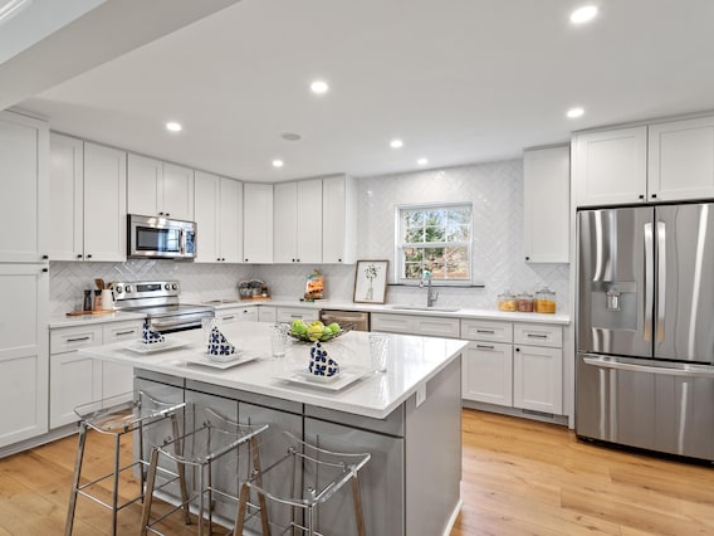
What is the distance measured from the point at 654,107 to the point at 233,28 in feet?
9.49

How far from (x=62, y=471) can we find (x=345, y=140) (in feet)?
10.9

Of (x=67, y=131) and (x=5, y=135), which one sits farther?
(x=67, y=131)

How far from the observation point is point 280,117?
3077 millimetres

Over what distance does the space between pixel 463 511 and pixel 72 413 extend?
3068mm

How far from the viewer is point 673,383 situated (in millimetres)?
2954

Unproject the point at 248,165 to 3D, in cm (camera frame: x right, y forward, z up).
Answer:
(-124, 450, 116)

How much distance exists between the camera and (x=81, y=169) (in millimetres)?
3483

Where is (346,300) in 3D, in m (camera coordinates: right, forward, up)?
(-0.14, 5.20, -0.42)

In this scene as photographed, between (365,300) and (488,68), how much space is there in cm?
311

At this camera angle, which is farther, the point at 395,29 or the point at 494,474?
the point at 494,474

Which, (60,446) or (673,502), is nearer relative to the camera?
(673,502)

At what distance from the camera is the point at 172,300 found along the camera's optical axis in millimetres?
4579

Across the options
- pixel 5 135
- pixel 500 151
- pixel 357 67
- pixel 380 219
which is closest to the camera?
pixel 357 67

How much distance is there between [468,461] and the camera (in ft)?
9.49

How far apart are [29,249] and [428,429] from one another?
3103 millimetres

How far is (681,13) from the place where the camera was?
1.86m

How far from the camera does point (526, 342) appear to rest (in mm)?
3642

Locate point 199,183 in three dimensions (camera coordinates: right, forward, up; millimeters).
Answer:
(-1868, 4663, 1003)

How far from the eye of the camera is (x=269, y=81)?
2.47 m

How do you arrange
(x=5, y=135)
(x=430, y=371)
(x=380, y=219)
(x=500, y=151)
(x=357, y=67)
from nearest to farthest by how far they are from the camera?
(x=430, y=371) < (x=357, y=67) < (x=5, y=135) < (x=500, y=151) < (x=380, y=219)

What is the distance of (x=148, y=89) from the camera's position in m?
2.55

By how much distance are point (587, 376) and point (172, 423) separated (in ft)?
9.97
